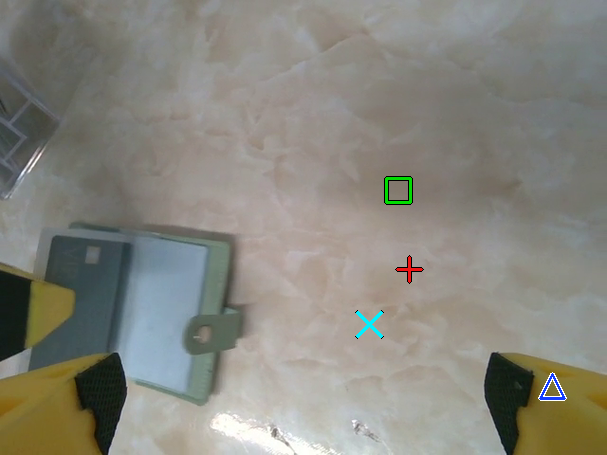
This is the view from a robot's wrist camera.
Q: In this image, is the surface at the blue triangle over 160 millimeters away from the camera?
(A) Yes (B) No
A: (B) No
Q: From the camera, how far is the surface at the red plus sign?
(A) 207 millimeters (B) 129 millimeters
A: (A) 207 millimeters
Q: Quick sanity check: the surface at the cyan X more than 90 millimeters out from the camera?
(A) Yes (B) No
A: (A) Yes
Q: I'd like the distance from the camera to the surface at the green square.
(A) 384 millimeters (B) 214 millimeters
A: (B) 214 millimeters
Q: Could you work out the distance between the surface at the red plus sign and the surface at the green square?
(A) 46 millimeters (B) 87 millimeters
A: (A) 46 millimeters
